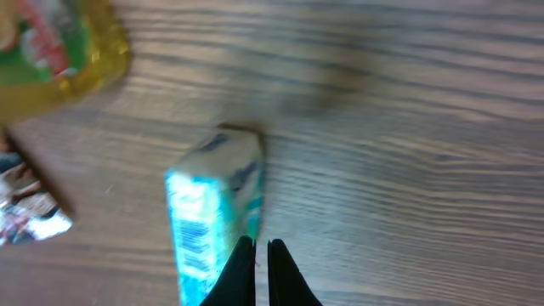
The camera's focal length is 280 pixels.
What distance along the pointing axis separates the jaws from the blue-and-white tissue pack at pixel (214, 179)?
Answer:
0.012 m.
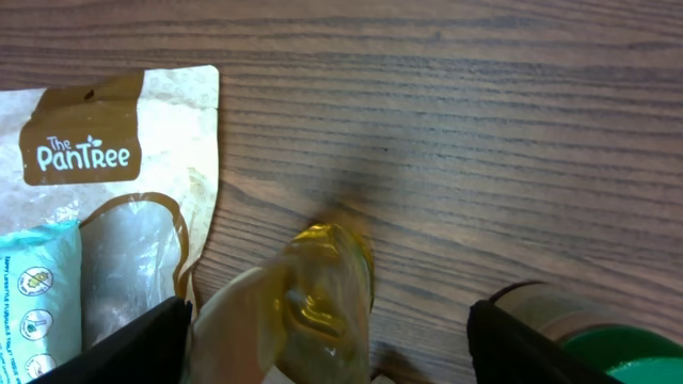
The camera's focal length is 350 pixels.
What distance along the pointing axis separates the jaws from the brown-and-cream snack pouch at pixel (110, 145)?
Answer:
0.112 m.
